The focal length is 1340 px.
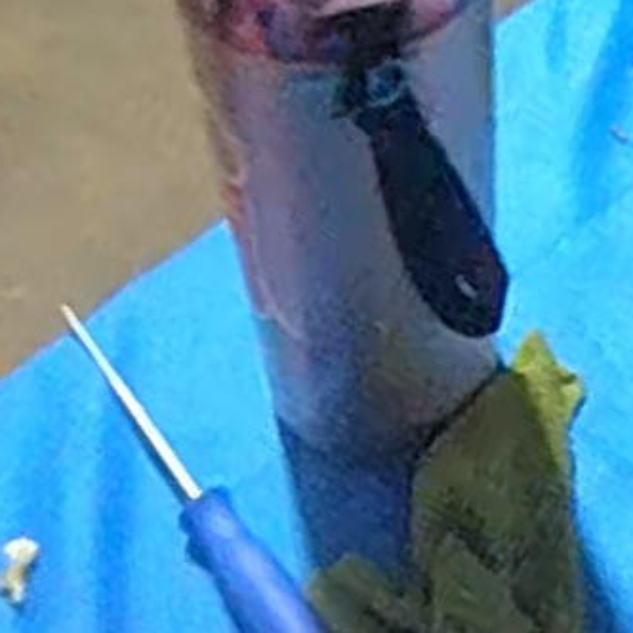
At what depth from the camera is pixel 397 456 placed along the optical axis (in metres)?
0.439

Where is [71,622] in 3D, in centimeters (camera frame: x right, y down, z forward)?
(-7.4, 9.3, 42.9)

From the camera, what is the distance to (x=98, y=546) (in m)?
0.444

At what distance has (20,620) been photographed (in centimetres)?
42.9

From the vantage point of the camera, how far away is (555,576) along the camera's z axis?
0.411 meters

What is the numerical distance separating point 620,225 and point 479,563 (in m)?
0.156

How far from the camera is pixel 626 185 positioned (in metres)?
0.508

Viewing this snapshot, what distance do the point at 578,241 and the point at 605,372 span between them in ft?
0.186

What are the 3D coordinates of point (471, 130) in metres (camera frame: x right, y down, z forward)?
(0.041, -0.049, 0.352)

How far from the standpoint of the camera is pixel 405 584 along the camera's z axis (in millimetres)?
399

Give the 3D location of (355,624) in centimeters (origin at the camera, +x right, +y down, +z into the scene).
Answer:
(1.2, 8.9, 39.9)

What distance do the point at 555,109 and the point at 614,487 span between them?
0.170m

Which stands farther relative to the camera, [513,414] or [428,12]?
[513,414]

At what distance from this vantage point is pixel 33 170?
1497mm

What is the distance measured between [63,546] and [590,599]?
0.546 ft

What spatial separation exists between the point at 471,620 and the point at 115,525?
0.405 feet

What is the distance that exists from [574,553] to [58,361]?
0.191m

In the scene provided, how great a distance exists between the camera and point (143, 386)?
0.475 metres

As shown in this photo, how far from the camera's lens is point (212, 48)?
1.100ft

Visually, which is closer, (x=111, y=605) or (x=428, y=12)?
(x=428, y=12)
